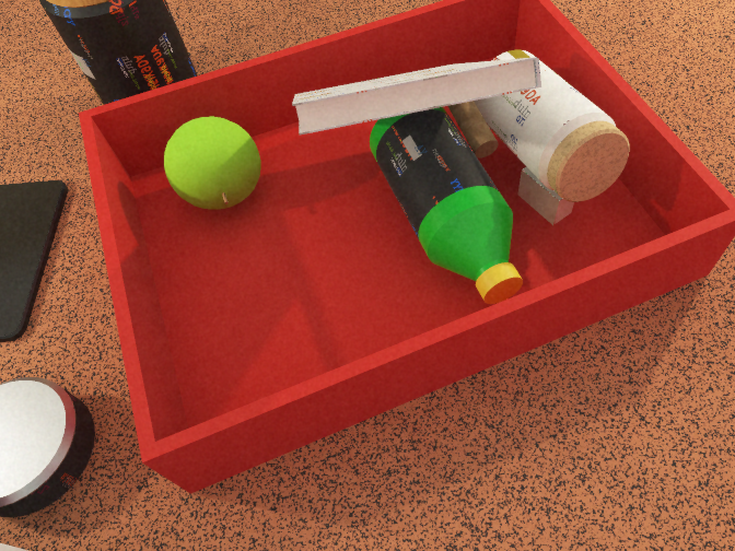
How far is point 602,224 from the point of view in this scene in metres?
0.48

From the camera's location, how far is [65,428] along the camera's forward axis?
1.313 feet

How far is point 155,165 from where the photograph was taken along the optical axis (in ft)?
1.82

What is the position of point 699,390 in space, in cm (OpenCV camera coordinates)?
(22.5, 7.8, 40.1)

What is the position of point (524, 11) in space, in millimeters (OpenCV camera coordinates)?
(144, -242, 551)

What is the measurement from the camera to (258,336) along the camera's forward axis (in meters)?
0.46

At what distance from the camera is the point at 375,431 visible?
1.351 ft

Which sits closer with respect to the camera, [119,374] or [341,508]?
[341,508]

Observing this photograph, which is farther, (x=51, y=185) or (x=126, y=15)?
(x=51, y=185)

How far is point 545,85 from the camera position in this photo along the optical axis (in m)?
0.43

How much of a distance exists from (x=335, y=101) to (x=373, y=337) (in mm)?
185

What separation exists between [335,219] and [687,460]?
0.31m

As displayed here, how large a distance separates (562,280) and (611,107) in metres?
0.18

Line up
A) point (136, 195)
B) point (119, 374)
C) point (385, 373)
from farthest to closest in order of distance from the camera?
point (136, 195) → point (119, 374) → point (385, 373)

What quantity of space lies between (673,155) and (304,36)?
395 millimetres

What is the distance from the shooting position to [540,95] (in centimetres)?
42.8

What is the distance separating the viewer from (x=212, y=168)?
0.47 metres
